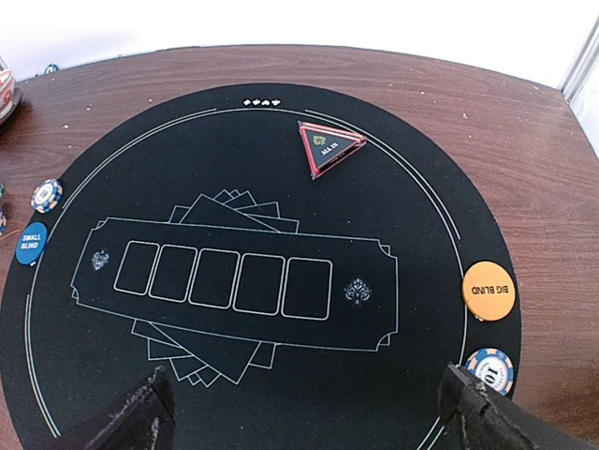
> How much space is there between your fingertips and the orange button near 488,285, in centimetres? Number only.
19.0
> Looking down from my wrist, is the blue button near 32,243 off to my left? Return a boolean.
True
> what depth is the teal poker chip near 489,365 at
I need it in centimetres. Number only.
18.4
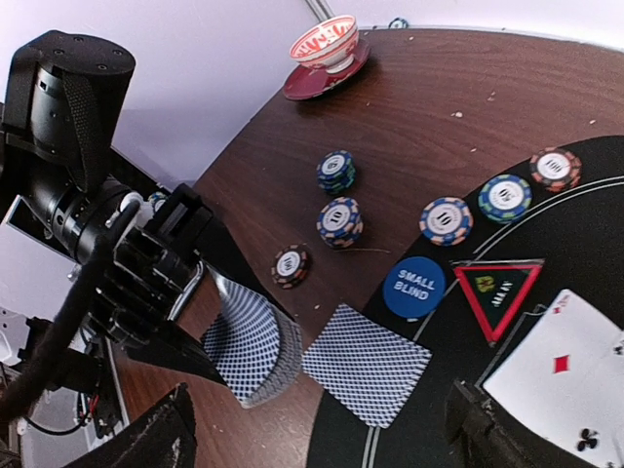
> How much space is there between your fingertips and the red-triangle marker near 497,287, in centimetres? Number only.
16.4
